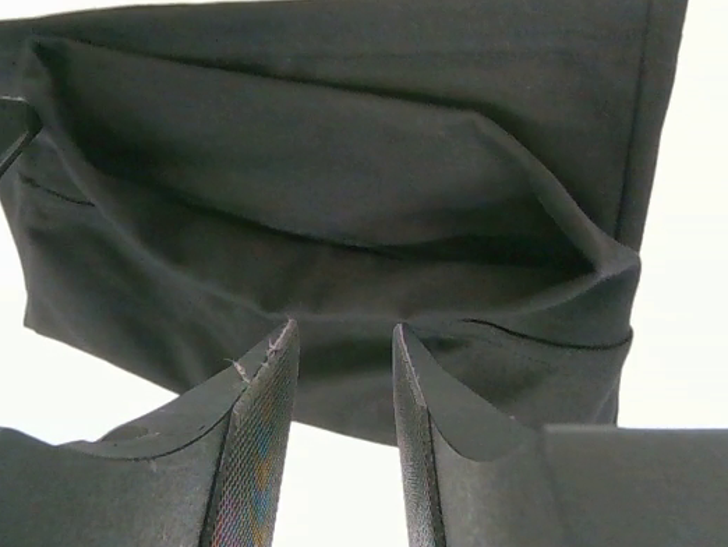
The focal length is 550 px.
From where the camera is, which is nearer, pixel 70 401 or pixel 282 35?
pixel 282 35

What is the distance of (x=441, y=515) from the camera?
61mm

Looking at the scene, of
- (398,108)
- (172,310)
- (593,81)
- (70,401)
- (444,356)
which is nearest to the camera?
(593,81)

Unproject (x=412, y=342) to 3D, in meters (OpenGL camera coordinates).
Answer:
(0.011, -0.016, -0.130)

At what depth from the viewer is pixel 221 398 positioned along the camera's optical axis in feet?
0.308

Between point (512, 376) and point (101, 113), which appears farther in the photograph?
point (101, 113)

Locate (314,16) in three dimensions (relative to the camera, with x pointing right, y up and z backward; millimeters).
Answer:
(-19, 97, -204)

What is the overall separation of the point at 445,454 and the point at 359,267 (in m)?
0.168

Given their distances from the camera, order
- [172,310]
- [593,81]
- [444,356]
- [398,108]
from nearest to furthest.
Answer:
[593,81] < [398,108] < [444,356] < [172,310]

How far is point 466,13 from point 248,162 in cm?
10.6

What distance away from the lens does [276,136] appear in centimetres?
22.4

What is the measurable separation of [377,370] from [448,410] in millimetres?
161

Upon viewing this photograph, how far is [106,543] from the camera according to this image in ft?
0.172

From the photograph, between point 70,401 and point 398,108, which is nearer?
point 398,108

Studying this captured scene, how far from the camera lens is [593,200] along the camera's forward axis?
196mm

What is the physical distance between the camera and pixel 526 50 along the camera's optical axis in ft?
0.609

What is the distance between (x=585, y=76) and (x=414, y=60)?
5.9 centimetres

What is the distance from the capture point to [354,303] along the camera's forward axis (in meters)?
0.220

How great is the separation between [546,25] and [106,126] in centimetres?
18.9

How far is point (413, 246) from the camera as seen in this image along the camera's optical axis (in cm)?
22.7

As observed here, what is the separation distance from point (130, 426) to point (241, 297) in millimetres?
145

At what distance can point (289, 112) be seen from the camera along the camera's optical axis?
21.8 cm

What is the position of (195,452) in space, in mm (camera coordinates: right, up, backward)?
(-21, -23, -69)
